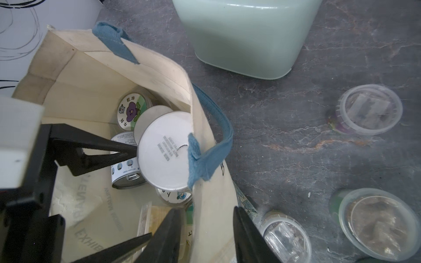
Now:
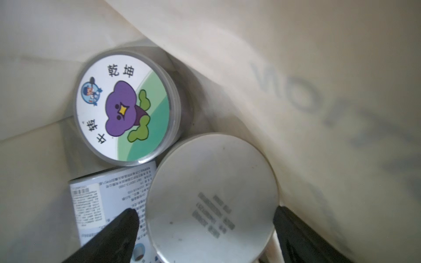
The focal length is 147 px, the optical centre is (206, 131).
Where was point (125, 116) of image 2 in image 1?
[132, 113]
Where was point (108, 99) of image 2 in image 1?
[127, 109]
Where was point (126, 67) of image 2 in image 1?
[132, 97]
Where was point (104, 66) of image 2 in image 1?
[125, 99]
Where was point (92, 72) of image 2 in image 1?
[122, 102]
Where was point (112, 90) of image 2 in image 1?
[128, 106]
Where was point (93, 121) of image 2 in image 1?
[122, 119]
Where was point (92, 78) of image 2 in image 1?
[122, 104]
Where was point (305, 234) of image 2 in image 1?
on the gripper
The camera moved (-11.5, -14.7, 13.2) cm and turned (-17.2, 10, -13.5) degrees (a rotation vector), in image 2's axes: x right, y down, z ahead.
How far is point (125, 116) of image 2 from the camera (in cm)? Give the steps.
Match in image 1: (132, 113)
Lens distortion: small
Corrected for the turn = (132, 113) rotated by (17.2, -10, 13.5) degrees = (99, 35)
Shift in y = 35 - 116 = -81 px
Pixels from centre = 35 - 131 = -96 px
Depth = (focal length * move down - pixels from centre * move ahead) / shift = (147 * (-14.7) - (-96) * 13.2) / (-81) = (-2160.9 - (-1267.2)) / (-81) = -893.7 / (-81) = 11.0 cm
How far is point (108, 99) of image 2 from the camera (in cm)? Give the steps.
Match in image 1: (127, 109)
Lens distortion: small
Corrected for the turn = (127, 109) rotated by (17.2, -10, 13.5) degrees = (92, 27)
Shift in y = 27 - 99 = -72 px
Pixels from centre = 27 - 131 = -104 px
Depth = (focal length * move down - pixels from centre * move ahead) / shift = (147 * (-14.7) - (-104) * 13.2) / (-72) = (-2160.9 - (-1372.8)) / (-72) = -788.1 / (-72) = 10.9 cm
